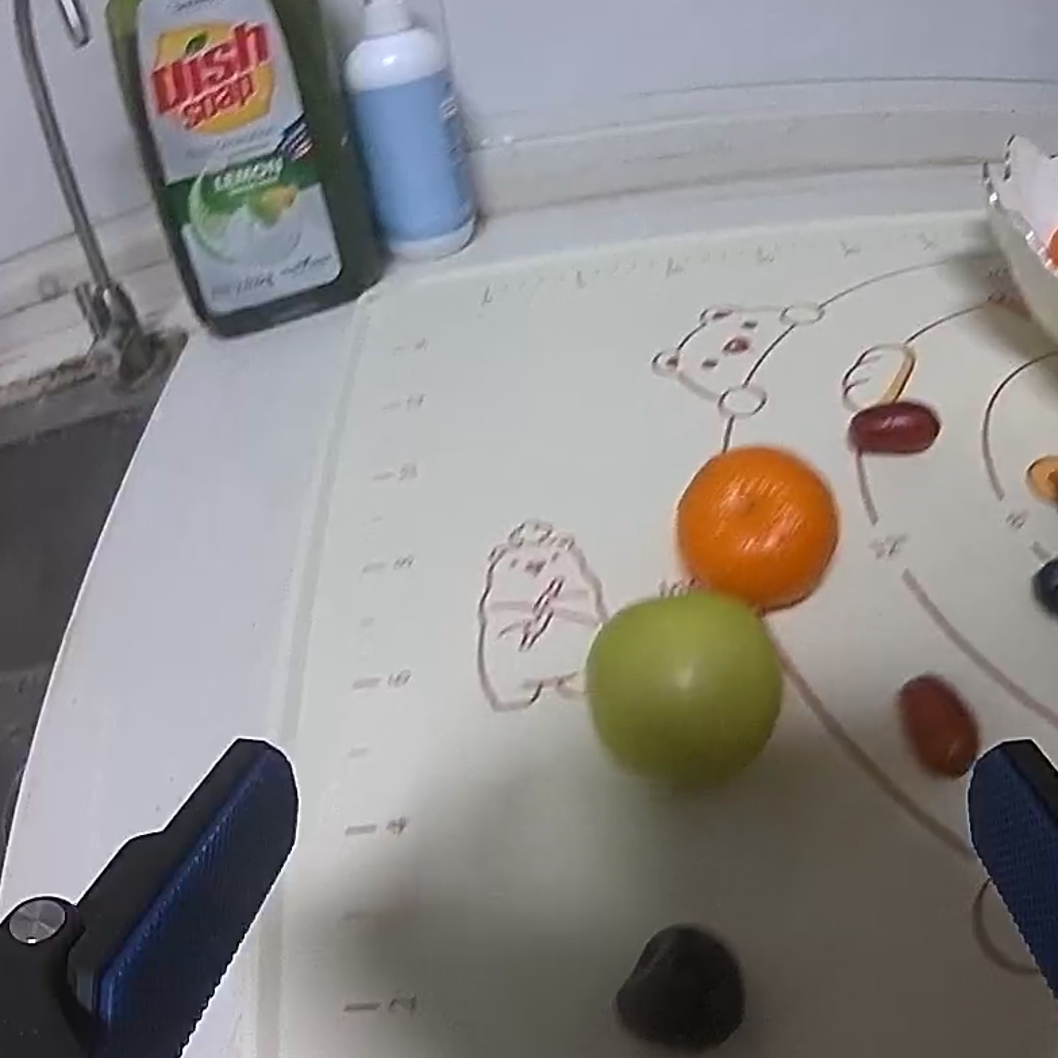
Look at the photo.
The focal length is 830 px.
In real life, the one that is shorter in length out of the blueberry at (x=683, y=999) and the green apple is the blueberry.
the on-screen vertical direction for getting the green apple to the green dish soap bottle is up
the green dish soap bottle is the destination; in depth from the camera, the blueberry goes farther
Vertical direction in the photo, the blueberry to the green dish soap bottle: up.
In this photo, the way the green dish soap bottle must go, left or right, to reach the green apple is right.
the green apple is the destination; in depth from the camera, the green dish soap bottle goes closer
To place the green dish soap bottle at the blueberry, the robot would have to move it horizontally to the right in the image.
